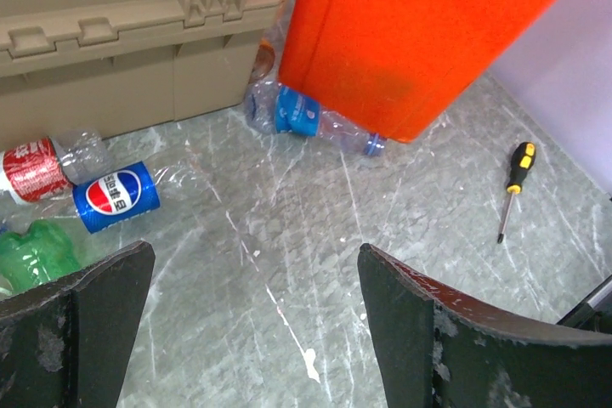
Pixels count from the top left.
(1) am i left of the tan toolbox at pixel (81, 59)
Solution: nope
(2) How far forward until the jaws are level with the tan toolbox at pixel (81, 59)? A rough figure will do.
Solution: Roughly 21 cm.
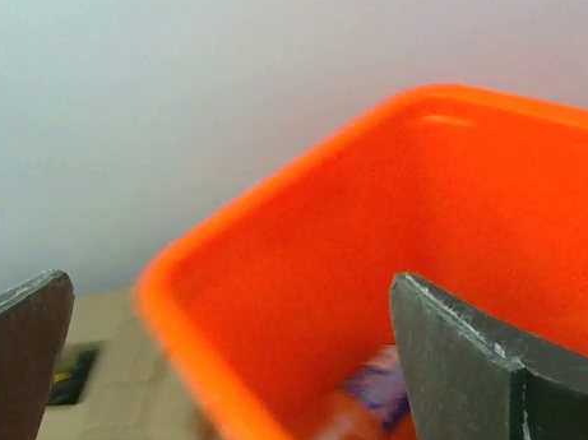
(3) am i left of the orange bin at pixel (519, 205)
Solution: yep
(4) How far forward until the jaws are level with the orange bin at pixel (519, 205)? A rough figure will do.
Solution: Roughly 19 cm.
